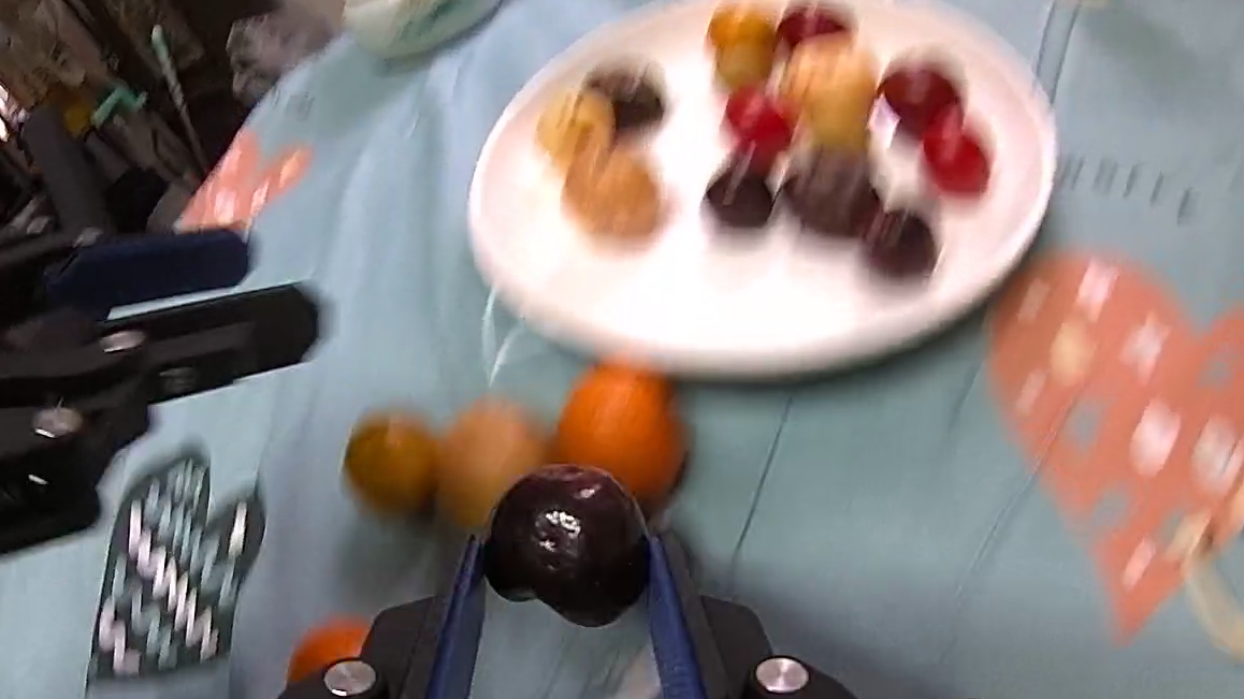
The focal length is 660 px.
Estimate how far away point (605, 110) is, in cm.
28.8
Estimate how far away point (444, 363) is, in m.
0.28
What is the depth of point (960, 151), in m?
0.21
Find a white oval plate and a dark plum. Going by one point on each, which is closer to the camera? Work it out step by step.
White oval plate: pixel (698, 302), depth ≈ 24.4 cm
Dark plum: pixel (567, 539), depth ≈ 11.3 cm
Depths: 11.3 < 24.4
Closer: dark plum
